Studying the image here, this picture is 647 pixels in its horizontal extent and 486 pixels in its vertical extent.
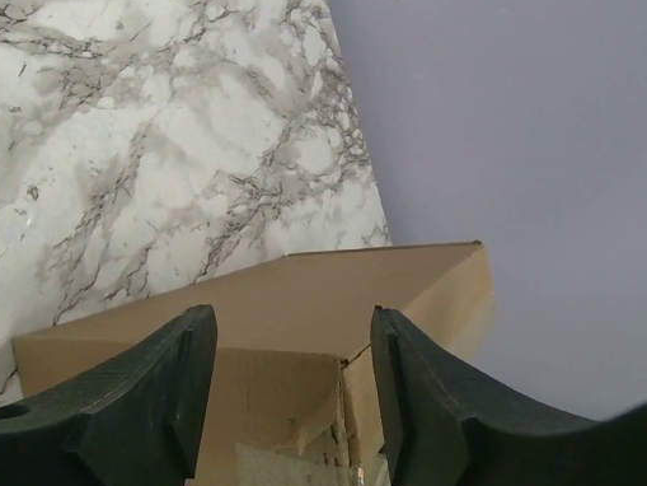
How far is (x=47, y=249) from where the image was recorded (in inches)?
10.43

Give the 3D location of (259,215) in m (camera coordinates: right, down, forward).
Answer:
(-0.056, -0.024, 0.442)

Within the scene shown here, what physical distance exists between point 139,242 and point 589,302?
61.5cm

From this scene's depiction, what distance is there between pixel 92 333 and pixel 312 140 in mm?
362

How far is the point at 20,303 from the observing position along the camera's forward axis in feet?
0.817

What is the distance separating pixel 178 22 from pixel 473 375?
364 mm

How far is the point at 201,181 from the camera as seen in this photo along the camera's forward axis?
0.379 m

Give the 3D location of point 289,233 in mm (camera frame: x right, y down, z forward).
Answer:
(-33, -9, 484)

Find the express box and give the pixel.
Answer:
[312,285]

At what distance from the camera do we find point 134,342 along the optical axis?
0.203 m

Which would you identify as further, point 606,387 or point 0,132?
point 606,387

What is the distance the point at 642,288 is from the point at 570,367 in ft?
0.543

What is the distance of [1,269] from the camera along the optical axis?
24.3 centimetres

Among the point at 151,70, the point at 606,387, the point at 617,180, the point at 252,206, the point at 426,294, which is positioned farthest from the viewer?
the point at 606,387

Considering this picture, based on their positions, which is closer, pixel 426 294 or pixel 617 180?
pixel 426 294

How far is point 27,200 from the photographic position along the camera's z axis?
0.846ft

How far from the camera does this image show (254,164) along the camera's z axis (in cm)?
44.4

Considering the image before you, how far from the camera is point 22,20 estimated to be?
264mm
